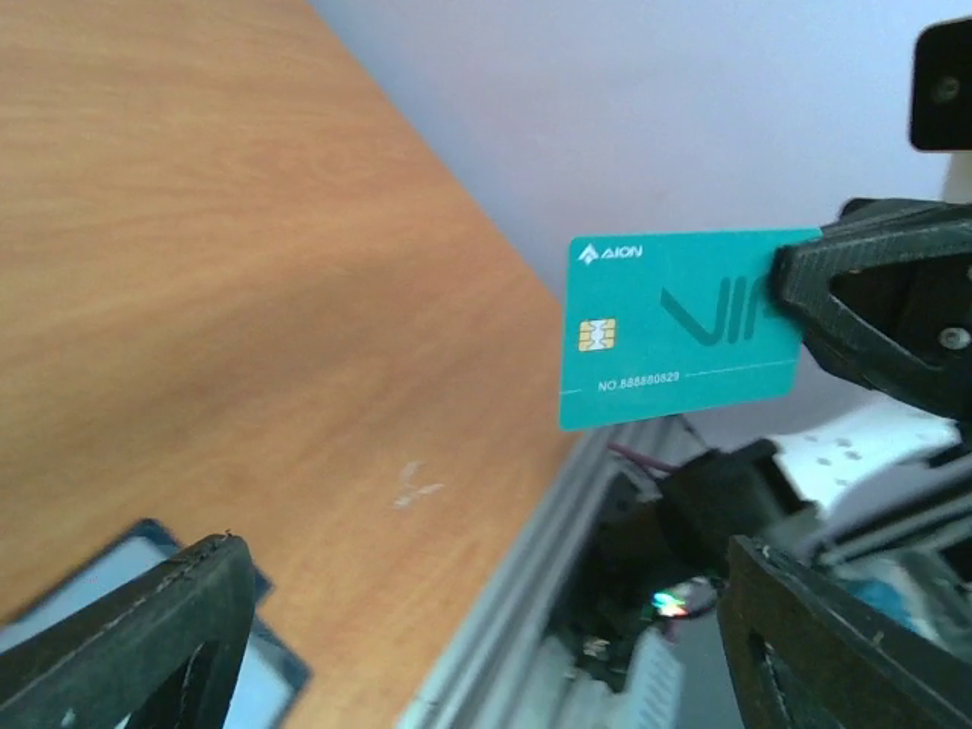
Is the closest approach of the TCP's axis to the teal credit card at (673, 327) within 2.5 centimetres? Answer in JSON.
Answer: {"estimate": false}
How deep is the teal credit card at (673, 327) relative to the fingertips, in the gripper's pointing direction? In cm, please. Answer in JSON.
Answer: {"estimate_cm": 8.2}
